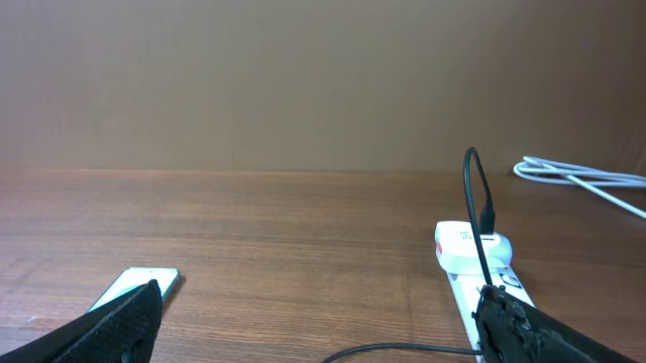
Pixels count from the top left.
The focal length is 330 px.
Question: What is the fingertip distance to the phone at 135,276?
a: 35.4cm
b: 13.4cm
c: 21.7cm
d: 57.6cm
Answer: a

